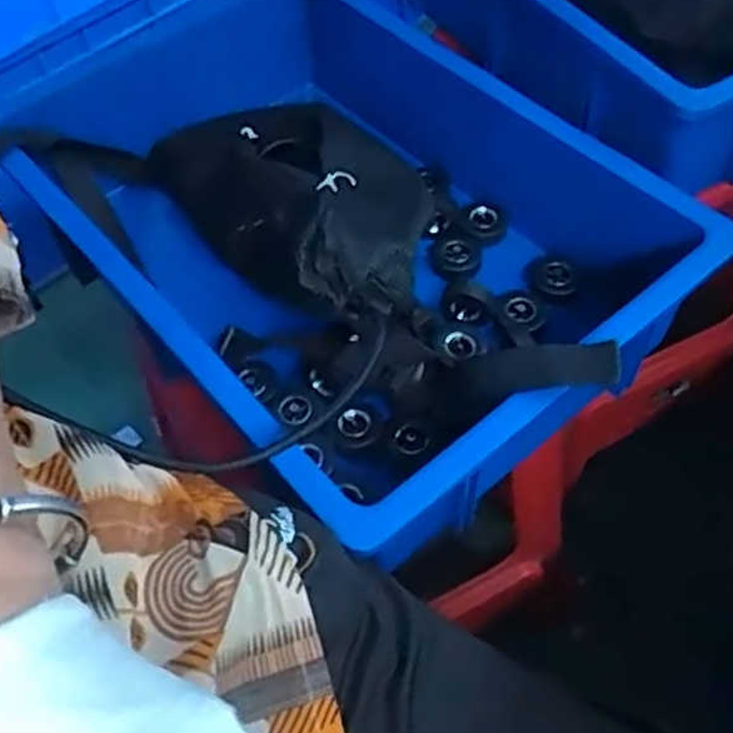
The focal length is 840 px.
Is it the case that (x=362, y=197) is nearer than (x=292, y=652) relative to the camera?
No

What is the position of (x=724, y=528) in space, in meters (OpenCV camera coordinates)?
(0.398, 0.180, 0.937)

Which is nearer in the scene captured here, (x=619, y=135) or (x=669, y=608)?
(x=619, y=135)

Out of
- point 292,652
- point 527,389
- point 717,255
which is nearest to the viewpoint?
point 292,652

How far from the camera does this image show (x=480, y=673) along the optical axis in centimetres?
39.9

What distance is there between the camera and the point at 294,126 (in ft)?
2.02

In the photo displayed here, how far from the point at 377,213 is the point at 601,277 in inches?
6.59

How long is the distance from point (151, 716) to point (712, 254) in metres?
0.42

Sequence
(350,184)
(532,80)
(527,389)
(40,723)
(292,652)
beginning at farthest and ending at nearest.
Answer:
1. (532,80)
2. (350,184)
3. (527,389)
4. (292,652)
5. (40,723)

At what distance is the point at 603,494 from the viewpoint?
0.99 m

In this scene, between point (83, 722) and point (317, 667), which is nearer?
point (83, 722)

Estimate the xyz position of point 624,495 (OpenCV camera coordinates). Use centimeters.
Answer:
(30.2, 15.1, 98.5)

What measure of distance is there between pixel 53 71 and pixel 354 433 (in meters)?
0.77

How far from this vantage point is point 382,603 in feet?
1.27

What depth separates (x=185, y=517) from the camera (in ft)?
1.21

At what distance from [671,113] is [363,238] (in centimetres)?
21.9

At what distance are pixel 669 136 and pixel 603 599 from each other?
23.91 inches

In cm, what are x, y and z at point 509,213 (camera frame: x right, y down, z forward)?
(11.3, -12.1, 66.3)

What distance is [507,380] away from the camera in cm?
47.3

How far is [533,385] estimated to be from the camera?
0.46 m

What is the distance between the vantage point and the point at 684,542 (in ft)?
3.13

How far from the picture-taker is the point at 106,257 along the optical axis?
0.53 meters

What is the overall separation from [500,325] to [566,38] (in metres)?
0.22
